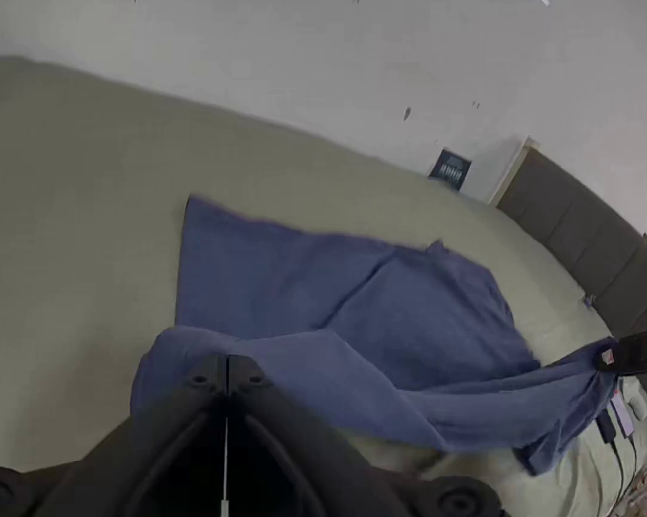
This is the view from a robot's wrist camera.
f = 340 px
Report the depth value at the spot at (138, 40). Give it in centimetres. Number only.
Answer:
74.0
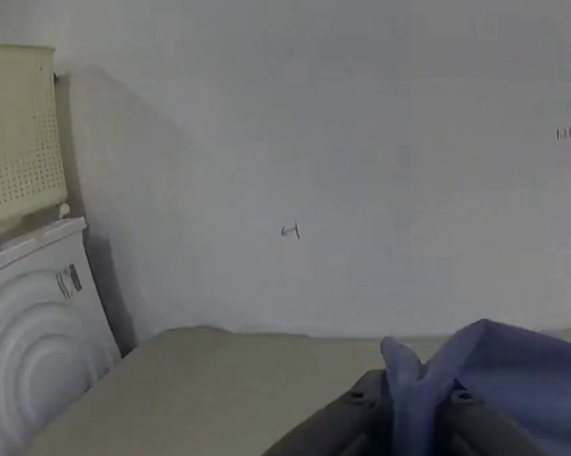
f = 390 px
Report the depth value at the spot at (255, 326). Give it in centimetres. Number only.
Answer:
104.2
